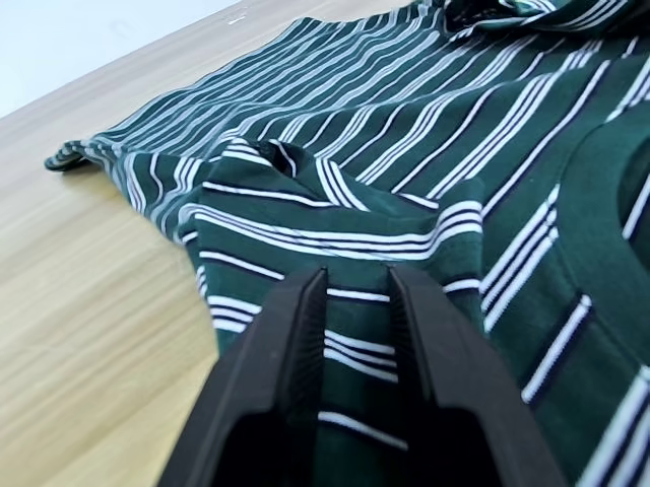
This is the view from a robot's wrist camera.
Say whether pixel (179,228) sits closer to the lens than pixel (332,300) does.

no

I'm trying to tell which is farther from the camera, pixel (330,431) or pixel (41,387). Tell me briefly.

Of pixel (330,431) and pixel (41,387), the one farther from the camera is pixel (41,387).

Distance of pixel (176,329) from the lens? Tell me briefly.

Looking through the camera, pixel (176,329) is about 13.4 cm away.

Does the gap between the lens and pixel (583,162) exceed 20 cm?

no

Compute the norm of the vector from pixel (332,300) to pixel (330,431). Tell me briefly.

distance from pixel (332,300) to pixel (330,431) is roughly 3.9 cm

